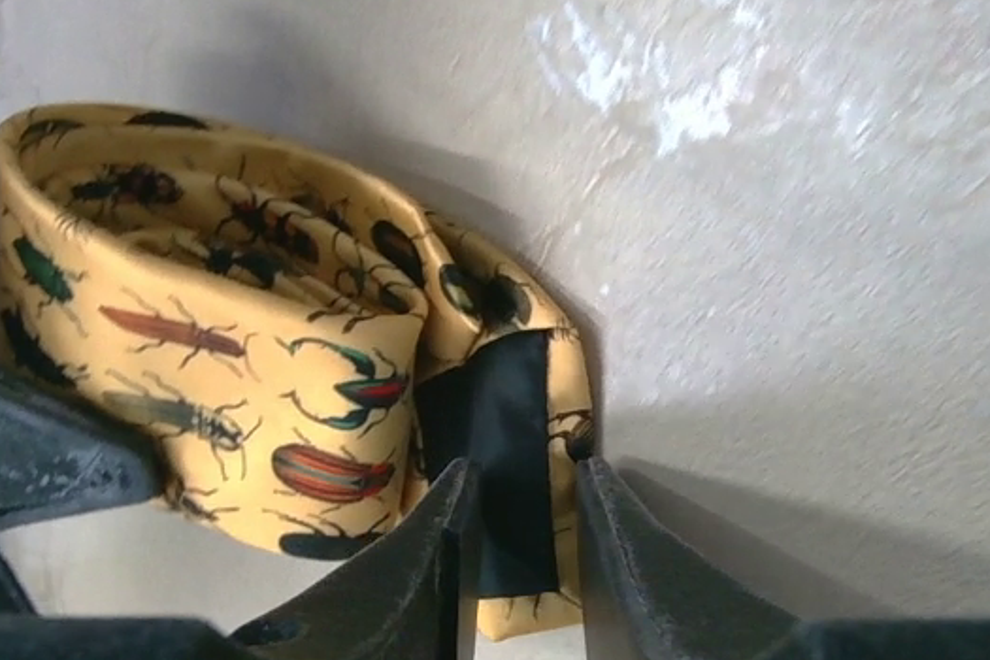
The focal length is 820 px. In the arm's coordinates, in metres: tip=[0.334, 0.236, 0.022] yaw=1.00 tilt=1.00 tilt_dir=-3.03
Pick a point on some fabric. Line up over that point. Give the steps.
Fabric: pixel (242, 295)
Spot straight below the gripper: (530, 472)
Offset right in the image ≈ -0.035 m
Offset up in the image ≈ 0.033 m
Image right, in the arm's axes = (cos(yaw), sin(yaw)) = (cos(1.00), sin(1.00)) = (0.540, 0.841)
Image up, in the arm's axes = (-sin(yaw), cos(yaw)) = (-0.841, 0.540)
Move = offset right × image right + offset up × image up = -0.035 × (0.540, 0.841) + 0.033 × (-0.841, 0.540) = (-0.047, -0.012) m
Goal = tip + move = (0.334, 0.236) + (-0.047, -0.012) = (0.287, 0.224) m
Length of the move = √((-0.047)² + (-0.012)²) = 0.049 m
Lined up already (within 0.02 m)? 0.049 ≥ 0.02, so no
